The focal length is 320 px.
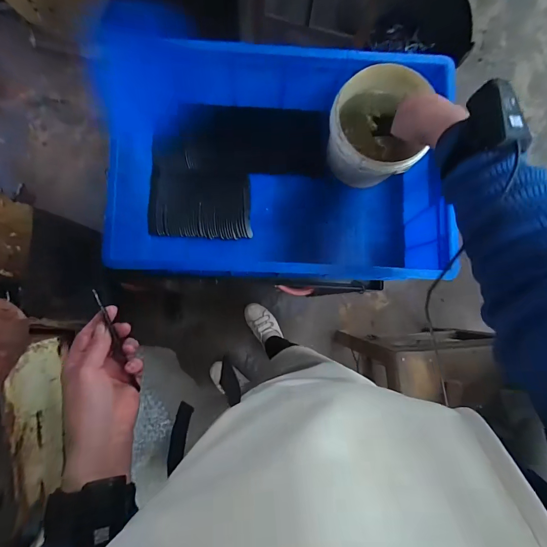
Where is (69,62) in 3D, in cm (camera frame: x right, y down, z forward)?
(-77.2, -80.0, 121.8)

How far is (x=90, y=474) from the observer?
0.288 meters

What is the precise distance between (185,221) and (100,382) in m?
0.346

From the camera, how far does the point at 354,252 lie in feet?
2.010

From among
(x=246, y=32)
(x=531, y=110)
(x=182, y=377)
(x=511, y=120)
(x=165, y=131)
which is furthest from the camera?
(x=531, y=110)

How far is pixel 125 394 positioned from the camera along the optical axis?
1.117 feet

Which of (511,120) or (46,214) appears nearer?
(511,120)

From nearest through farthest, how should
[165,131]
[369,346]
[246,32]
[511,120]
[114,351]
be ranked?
[511,120] → [114,351] → [165,131] → [369,346] → [246,32]

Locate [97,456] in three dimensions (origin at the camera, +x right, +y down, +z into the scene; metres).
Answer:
(-0.162, 0.168, 0.296)

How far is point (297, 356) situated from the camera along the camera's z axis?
80.9 centimetres

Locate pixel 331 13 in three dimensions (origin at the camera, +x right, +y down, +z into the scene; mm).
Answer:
(259, -1169, 1445)

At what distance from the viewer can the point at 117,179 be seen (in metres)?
0.473

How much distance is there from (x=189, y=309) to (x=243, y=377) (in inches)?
12.79

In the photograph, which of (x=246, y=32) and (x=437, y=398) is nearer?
(x=437, y=398)

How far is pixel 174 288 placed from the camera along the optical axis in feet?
3.940

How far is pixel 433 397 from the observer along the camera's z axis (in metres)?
0.785

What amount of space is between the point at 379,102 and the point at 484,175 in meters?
0.284

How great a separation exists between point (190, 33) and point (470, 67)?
114.0 cm

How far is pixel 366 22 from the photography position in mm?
1028

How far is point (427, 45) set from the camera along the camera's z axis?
4.060 ft

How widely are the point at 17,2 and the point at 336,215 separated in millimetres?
1126

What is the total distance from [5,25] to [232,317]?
4.321 feet

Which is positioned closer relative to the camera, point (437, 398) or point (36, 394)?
point (36, 394)
